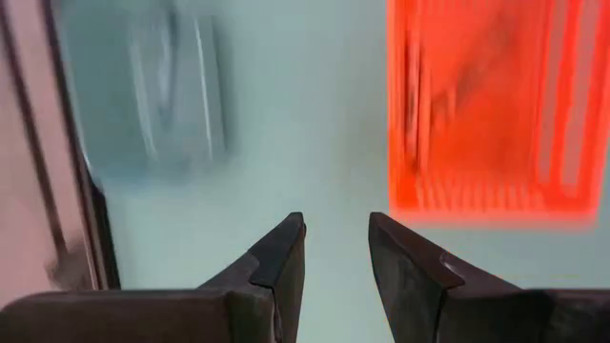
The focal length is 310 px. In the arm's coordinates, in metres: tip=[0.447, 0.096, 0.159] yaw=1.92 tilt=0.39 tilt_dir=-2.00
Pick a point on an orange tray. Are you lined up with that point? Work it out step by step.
Orange tray: at (498, 70)
Spot straight below the gripper: (373, 181)
Gap right in the image ≈ 0.090 m
Gap up in the image ≈ 0.084 m
Image right, in the arm's axes = (cos(yaw), sin(yaw)) = (cos(1.92), sin(1.92)) = (-0.342, 0.940)
Image up, in the arm's axes = (-sin(yaw), cos(yaw)) = (-0.940, -0.342)
Move = gap right · image right + gap up · image up = 0.090 · (-0.342, 0.940) + 0.084 · (-0.940, -0.342) = (-0.110, 0.056) m
New position = tip + move = (0.447, 0.096) + (-0.110, 0.056) = (0.337, 0.152) m
Length of the move = √((-0.110)² + 0.056²) = 0.123 m
Lined up (within 0.02 m)? 0.123 ≥ 0.02, so no
